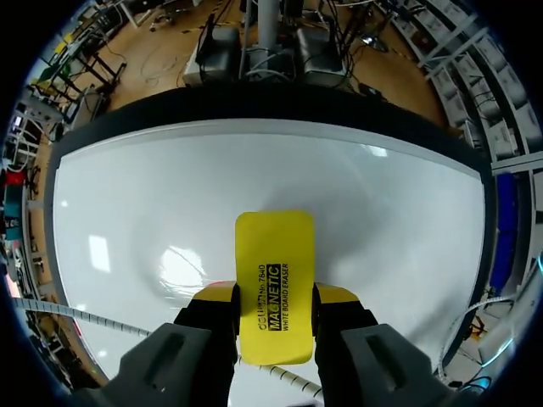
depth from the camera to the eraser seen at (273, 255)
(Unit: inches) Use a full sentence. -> The eraser seen at (273, 255) is at a depth of 3.7in.
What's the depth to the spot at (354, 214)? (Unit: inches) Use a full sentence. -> The spot at (354, 214) has a depth from the camera of 6.2in.
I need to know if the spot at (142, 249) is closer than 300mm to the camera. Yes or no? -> yes
